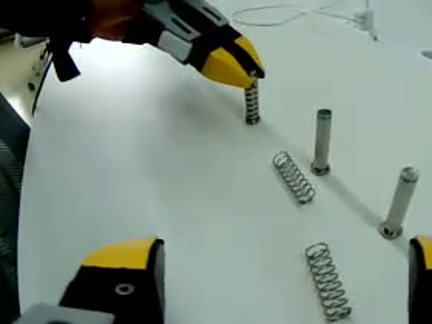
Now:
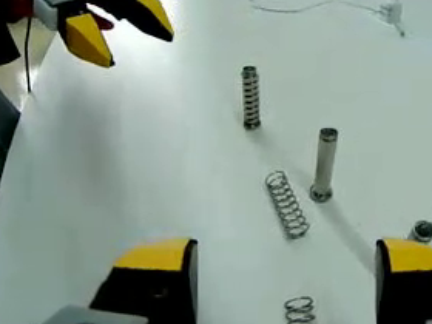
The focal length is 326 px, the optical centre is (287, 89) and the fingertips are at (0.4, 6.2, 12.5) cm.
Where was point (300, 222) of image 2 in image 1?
[307, 190]
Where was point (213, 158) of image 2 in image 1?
[222, 149]
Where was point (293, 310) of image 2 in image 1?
[313, 257]
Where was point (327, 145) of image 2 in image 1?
[324, 124]
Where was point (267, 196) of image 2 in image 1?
[275, 174]
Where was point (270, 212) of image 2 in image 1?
[279, 185]
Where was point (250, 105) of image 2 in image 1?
[251, 102]
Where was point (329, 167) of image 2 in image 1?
[326, 145]
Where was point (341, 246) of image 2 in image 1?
[346, 209]
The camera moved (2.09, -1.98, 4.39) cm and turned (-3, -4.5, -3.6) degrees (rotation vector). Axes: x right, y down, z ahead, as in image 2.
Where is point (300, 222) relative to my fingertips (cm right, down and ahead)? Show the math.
Match in image 1: (307, 190)
Lens distortion: too large to triangulate
Depth ~ 20.0 cm
Right of the camera ~ 0.8 cm
Down from the camera ~ 8.7 cm
From the fingertips = (right, down, depth) - fingertips = (0.8, 8.7, 20.0) - (0.4, 6.2, 12.5) = (0.4, 2.5, 7.5) cm
If I closed now, would that point be between the fingertips? no
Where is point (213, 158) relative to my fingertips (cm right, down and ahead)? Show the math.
Match in image 1: (222, 149)
Lens distortion: small
With the camera's turn undone = (222, 149) rotated by (3, 4.5, 3.6) degrees = (246, 128)
Disparity in x = 246 - 213 = 33 px
Pixels from centre = 246 - 287 = -41 px
Depth = (focal length * move right - pixels from centre * move ahead) / disparity = (326 * 2.09 - (-41) * 4.39) / 33 = (681.34 - (-179.99)) / 33 = 861.33 / 33 = 26.1 cm
Right of the camera ~ -6.2 cm
Down from the camera ~ 5.7 cm
From the fingertips = (right, down, depth) - fingertips = (-6.2, 5.7, 26.1) - (0.4, 6.2, 12.5) = (-6.6, -0.5, 13.6) cm
If I closed now, would that point be between the fingertips? no
